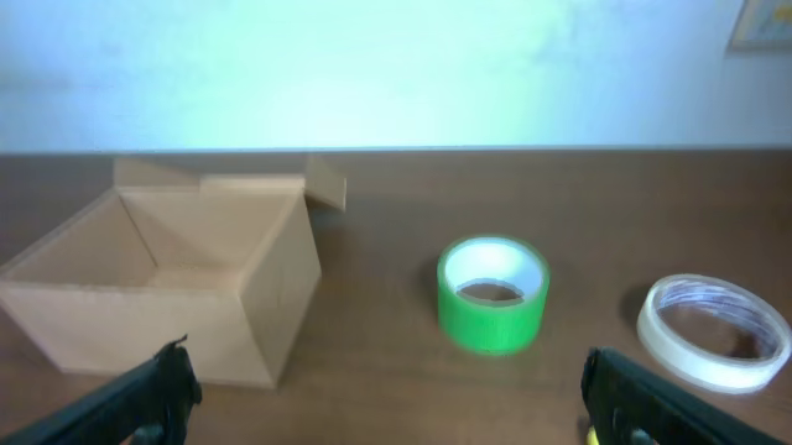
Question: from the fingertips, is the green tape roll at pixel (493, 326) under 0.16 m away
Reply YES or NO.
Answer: NO

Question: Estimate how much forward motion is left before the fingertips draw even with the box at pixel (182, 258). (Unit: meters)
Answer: 0.303

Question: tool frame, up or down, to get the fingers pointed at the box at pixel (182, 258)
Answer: down

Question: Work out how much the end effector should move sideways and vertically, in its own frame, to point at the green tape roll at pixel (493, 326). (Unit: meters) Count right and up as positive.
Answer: 0.075, -0.128

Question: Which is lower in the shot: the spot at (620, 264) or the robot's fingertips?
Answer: the robot's fingertips

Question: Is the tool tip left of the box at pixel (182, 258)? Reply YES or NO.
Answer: NO

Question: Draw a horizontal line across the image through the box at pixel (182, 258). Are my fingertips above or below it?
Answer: below

